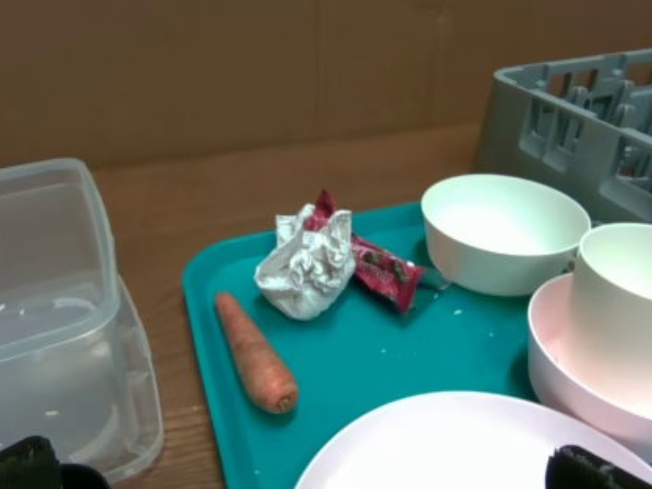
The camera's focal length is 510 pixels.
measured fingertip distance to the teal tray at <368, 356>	9.5 inches.
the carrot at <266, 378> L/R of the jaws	Left.
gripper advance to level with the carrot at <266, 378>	6.5 inches.
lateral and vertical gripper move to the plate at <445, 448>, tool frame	2.9 inches to the right and 4.7 inches down.
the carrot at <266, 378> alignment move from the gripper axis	0.9 inches to the left and 4.0 inches down.
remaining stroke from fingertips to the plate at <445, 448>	5.1 inches.
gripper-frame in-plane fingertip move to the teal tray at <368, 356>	1.6 inches to the right and 4.6 inches down.
